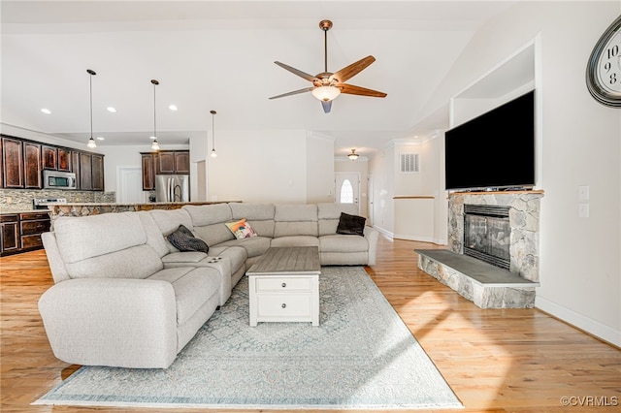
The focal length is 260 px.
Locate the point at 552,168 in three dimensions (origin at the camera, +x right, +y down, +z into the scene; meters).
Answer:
(2.32, -0.37, 2.50)

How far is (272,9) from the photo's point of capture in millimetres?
2857

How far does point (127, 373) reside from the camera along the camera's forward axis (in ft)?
5.57

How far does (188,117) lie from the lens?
581 cm

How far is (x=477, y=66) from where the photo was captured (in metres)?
3.53

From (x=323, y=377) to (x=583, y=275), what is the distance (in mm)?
2347

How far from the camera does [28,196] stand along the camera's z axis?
585 centimetres

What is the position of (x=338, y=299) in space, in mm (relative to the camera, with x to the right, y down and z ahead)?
(307, 1028, 2889)

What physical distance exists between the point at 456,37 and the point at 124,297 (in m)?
5.00

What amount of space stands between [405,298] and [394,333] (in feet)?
2.72

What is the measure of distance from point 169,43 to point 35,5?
5.20ft

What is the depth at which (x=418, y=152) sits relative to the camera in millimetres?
7008

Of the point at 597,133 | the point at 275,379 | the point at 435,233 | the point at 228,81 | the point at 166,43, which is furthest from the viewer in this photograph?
the point at 435,233

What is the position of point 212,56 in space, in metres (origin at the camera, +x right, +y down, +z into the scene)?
(-1.63, -2.48, 4.32)

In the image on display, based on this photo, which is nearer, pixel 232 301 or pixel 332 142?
pixel 232 301

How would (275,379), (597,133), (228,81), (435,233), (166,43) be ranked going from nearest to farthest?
(275,379) → (597,133) → (166,43) → (228,81) → (435,233)

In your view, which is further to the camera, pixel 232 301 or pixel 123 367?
pixel 232 301

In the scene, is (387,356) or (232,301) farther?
(232,301)

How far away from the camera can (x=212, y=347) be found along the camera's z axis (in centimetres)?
198

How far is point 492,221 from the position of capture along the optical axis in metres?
3.28

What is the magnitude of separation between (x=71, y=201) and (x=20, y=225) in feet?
4.70

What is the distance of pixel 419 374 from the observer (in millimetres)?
1662

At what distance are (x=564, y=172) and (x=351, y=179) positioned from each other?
7712 mm
